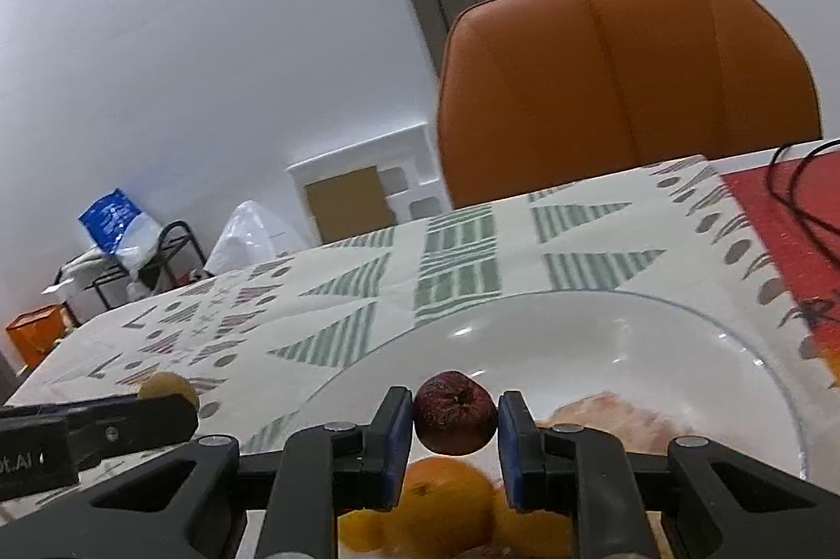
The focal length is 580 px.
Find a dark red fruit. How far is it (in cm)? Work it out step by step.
Location: (452, 410)
Edge pixels: (454, 371), (454, 455)
Span in the image = 455 - 371 = 84 px
Real span ≈ 1.9 cm
Depth = focal length * real span / span in the image = 580 * 1.9 / 84 = 13.1 cm
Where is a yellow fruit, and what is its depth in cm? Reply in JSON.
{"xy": [444, 515], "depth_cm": 18.0}
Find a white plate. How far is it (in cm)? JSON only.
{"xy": [559, 348], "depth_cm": 25.3}
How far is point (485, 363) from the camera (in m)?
0.262
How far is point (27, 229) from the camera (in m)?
1.954
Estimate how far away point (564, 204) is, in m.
0.437
